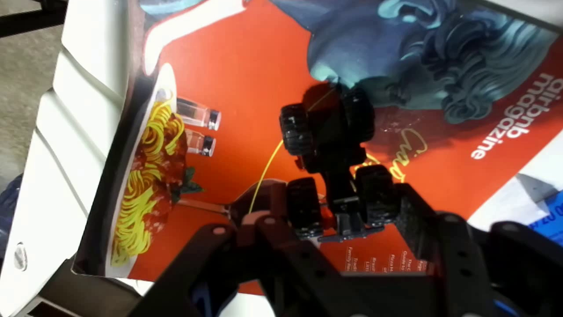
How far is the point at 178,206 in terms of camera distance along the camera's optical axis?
22.0 cm

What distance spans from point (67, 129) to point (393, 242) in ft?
1.116

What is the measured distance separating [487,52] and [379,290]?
0.526 ft

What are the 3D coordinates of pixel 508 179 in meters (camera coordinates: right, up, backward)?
(0.163, -0.013, -0.235)

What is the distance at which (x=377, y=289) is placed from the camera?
0.295 ft

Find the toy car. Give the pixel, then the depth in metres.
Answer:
[334, 163], 0.174 metres

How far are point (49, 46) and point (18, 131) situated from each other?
55.2cm

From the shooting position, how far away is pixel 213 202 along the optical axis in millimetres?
229

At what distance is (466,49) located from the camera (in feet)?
0.598

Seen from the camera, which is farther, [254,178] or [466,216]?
[466,216]

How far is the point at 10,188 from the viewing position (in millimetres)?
1590

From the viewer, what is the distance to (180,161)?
0.724 ft

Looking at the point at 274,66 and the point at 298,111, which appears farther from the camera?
the point at 274,66

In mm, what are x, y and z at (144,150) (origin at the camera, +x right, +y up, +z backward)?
(-93, 7, -214)

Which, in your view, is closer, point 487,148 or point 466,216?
point 487,148

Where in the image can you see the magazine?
[246,110]

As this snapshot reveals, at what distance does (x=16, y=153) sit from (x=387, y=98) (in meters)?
1.985

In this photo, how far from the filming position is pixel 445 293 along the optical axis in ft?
0.261

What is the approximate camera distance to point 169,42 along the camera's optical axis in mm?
197
